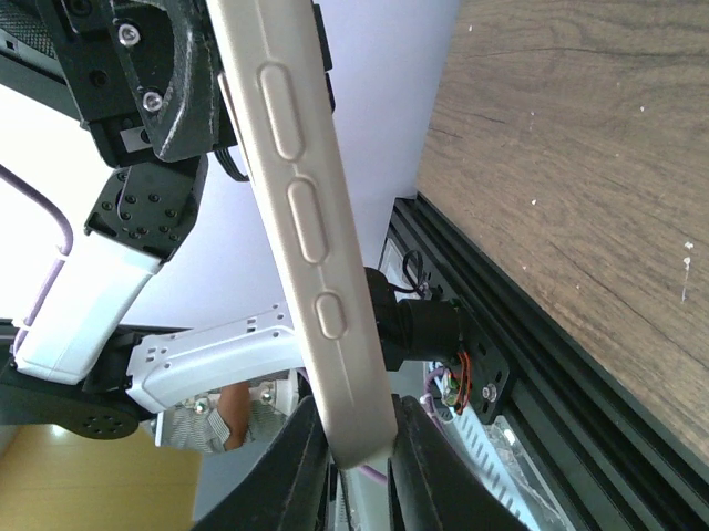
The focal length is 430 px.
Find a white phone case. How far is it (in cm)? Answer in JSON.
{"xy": [274, 89], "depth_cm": 6.4}
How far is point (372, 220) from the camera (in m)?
0.720
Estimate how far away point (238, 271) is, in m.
0.706
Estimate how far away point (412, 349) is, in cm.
41.3
